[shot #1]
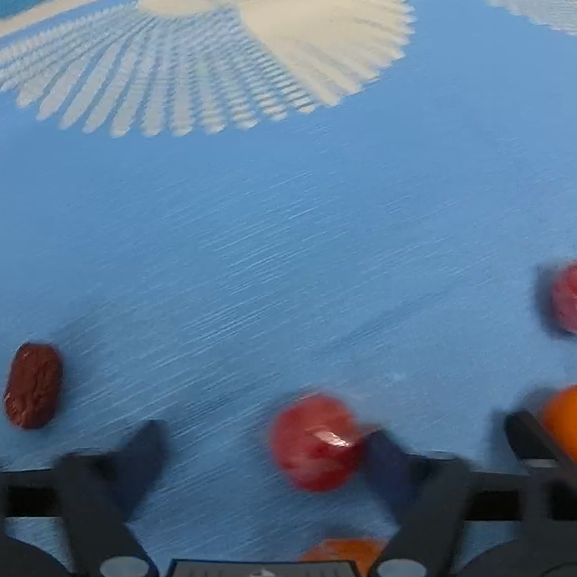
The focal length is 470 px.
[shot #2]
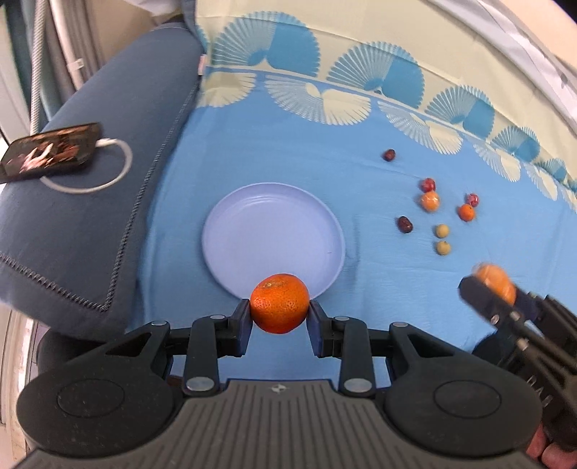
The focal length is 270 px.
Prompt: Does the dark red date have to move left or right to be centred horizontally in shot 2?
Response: Left.

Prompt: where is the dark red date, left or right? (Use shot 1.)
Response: Left.

